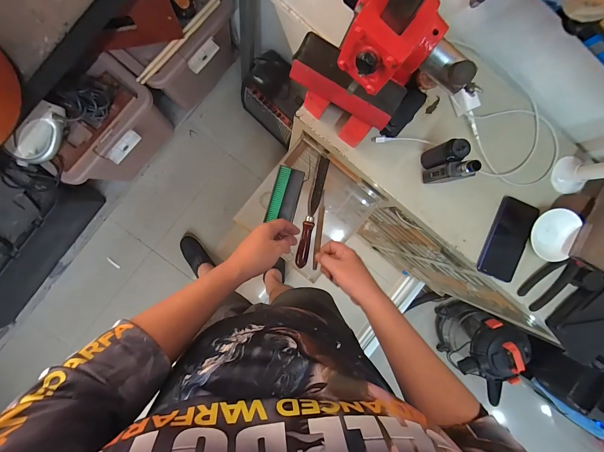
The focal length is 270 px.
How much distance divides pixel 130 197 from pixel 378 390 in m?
1.427

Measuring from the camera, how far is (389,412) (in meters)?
0.241

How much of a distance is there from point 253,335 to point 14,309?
5.109 ft

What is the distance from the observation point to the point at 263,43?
3.721 ft

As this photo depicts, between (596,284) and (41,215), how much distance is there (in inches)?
60.48

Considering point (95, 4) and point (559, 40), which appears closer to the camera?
point (559, 40)

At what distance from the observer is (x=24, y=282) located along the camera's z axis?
1248 mm

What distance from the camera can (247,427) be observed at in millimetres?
217

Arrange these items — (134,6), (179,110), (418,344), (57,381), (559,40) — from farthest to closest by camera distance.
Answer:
(179,110), (134,6), (559,40), (418,344), (57,381)

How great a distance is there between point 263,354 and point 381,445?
0.146 metres

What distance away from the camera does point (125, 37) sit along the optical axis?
3.008 ft

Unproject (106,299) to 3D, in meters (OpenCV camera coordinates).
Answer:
(-0.908, 0.342, 1.277)

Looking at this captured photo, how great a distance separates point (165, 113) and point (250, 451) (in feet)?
4.663

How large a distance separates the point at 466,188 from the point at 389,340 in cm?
34.2

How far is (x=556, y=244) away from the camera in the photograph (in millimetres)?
556

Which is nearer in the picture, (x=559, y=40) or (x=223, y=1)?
(x=559, y=40)

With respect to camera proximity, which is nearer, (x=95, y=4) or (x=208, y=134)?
(x=95, y=4)

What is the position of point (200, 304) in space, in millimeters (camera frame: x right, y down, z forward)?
(-150, 116, 407)

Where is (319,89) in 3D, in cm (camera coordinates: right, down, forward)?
(3.0, -22.9, 46.1)

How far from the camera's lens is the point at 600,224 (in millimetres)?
525

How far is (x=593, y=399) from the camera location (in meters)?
1.176

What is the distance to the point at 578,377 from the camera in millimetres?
1185

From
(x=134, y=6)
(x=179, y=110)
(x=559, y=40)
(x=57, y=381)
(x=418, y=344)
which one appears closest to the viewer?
(x=57, y=381)
